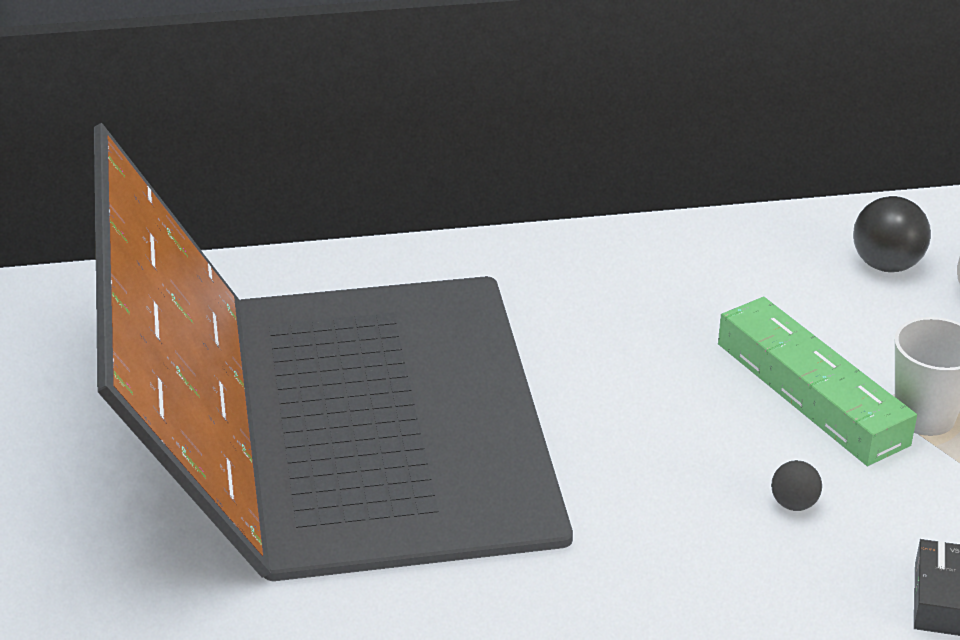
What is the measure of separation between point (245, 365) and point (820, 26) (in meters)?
0.758

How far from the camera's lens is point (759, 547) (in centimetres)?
145.6

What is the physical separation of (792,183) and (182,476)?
0.979 meters

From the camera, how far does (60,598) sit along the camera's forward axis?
1.408 m

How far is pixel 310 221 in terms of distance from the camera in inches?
79.84

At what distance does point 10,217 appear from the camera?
1.964 m

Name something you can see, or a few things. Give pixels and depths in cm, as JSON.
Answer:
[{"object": "ball", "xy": [796, 485], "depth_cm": 146.5}]

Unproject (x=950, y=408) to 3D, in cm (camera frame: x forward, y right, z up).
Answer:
(154.4, 38.5, -7.2)

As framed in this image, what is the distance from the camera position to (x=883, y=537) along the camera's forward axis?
4.810 ft

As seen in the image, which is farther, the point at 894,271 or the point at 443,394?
the point at 894,271

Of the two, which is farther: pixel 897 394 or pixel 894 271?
pixel 894 271

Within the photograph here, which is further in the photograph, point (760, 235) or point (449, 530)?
point (760, 235)

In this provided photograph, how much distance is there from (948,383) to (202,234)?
849mm

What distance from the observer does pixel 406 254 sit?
5.808 ft

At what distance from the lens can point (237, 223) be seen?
2014 mm

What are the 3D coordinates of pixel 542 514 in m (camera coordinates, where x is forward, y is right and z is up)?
(1.467, 0.049, -0.151)

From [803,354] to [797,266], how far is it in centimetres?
18.4

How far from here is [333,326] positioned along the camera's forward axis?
1.660 meters
